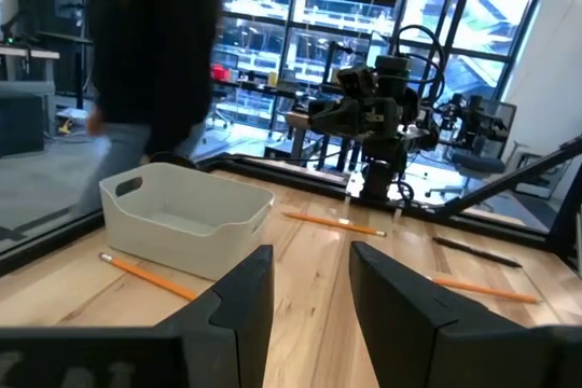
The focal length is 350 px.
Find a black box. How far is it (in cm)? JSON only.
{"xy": [5, 112], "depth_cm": 283.2}
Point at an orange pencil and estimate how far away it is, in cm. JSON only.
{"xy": [523, 298], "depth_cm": 48.6}
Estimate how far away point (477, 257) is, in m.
0.597
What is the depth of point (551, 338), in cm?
3.6
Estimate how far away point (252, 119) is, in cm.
418.5
